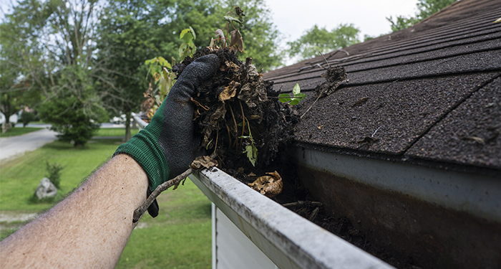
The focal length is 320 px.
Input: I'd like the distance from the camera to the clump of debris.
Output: The depth is 38.9 cm.
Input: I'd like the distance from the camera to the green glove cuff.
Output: The depth is 38.7 cm.
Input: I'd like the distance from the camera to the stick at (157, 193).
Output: The depth is 37.0 cm.
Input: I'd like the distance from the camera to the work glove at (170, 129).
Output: The depth is 39.7 cm.
